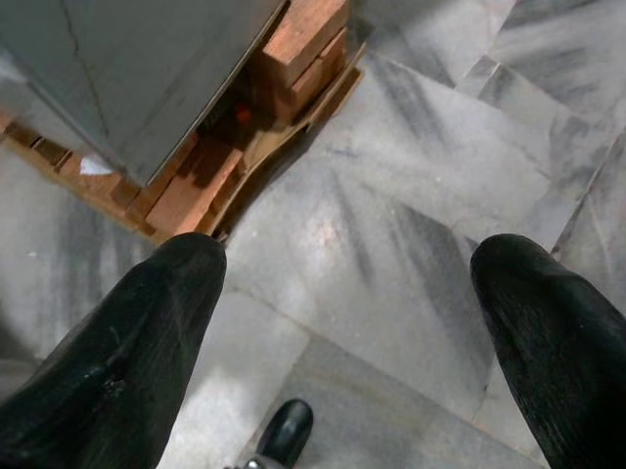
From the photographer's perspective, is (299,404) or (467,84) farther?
(467,84)

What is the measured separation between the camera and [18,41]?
12.13 inches

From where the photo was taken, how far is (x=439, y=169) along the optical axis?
81.3cm

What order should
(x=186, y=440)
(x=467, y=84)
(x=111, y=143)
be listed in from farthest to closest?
(x=467, y=84) → (x=186, y=440) → (x=111, y=143)

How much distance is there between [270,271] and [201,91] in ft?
1.089

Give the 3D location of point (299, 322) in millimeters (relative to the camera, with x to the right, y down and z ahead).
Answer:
(-22, 163, 702)

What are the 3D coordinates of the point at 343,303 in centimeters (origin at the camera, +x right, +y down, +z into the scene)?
(5.7, 13.1, 71.6)

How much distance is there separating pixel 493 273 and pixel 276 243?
0.664 m

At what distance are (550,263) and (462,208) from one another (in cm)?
75.1

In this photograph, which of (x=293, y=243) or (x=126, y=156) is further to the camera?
(x=293, y=243)

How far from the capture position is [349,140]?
0.823 m

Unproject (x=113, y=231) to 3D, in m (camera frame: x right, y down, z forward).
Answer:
(-0.374, 0.000, 0.745)

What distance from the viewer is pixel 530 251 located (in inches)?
3.43

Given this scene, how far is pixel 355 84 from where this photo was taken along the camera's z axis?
865 mm

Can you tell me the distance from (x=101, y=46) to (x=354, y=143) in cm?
53.3

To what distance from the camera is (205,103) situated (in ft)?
1.874

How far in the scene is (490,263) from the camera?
0.092 metres

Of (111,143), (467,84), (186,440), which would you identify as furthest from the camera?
(467,84)

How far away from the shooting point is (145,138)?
49.0 centimetres

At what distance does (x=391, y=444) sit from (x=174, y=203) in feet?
1.795

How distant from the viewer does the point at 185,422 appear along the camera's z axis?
644mm

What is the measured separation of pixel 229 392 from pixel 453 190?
1.863 feet
